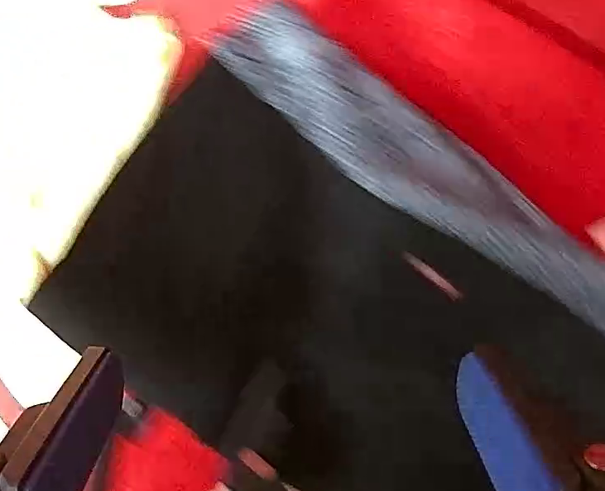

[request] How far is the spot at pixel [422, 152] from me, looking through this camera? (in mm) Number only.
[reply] 206
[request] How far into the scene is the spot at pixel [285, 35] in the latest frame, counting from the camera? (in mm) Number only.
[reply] 203
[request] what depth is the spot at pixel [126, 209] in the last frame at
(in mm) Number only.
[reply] 213
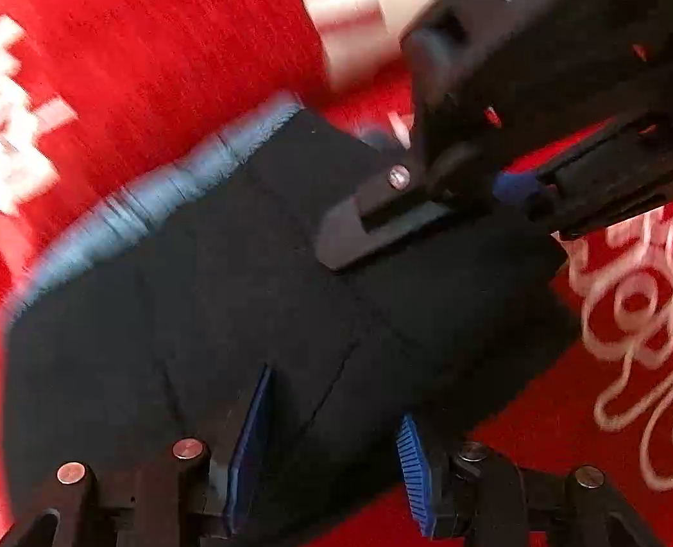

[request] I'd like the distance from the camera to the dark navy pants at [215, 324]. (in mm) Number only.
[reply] 144
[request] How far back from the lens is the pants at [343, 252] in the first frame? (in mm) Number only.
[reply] 225
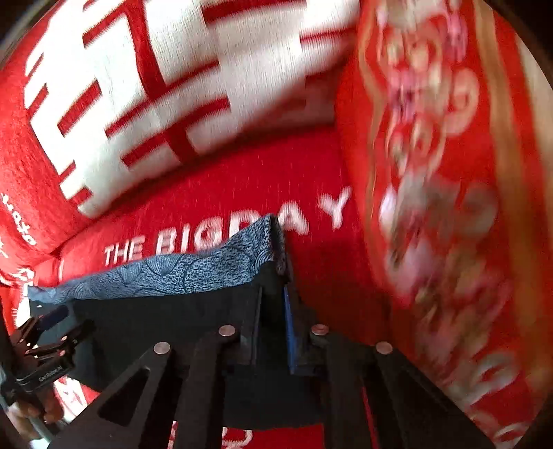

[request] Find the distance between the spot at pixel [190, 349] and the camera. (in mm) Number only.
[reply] 66
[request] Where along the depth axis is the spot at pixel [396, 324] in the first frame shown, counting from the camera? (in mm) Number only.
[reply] 224
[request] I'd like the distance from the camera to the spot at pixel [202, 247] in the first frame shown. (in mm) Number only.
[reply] 216
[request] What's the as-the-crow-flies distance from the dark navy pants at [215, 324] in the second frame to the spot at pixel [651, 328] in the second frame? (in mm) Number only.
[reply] 205
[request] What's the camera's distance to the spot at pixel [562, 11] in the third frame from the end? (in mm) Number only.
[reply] 190
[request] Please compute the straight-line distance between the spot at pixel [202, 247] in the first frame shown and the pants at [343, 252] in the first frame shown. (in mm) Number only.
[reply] 62
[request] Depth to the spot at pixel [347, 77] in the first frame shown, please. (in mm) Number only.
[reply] 206
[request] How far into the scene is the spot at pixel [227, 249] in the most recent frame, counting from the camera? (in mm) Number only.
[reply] 176
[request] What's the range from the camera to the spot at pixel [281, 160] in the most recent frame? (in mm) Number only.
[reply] 217
